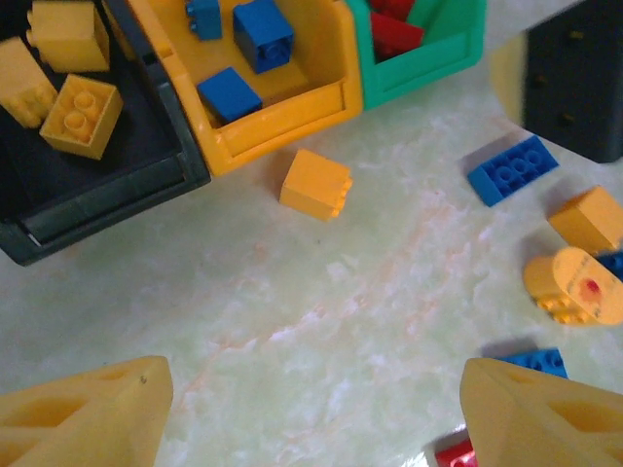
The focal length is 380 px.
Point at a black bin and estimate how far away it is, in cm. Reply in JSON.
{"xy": [107, 209], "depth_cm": 22.7}
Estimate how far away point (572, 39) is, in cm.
12.6
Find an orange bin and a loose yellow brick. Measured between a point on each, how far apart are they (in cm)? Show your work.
Orange bin: at (281, 114), depth ≈ 25.3 cm
Loose yellow brick: at (316, 183), depth ≈ 25.6 cm
Offset in the image plane ≈ 5.1 cm
Depth offset = 25.6 - 25.3 = 0.3 cm
Distance = sqrt(offset in the image plane^2 + depth offset^2) = sqrt(5.1^2 + 0.3^2) = 5.1 cm
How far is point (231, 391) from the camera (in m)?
0.240
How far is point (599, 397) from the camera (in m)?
0.070
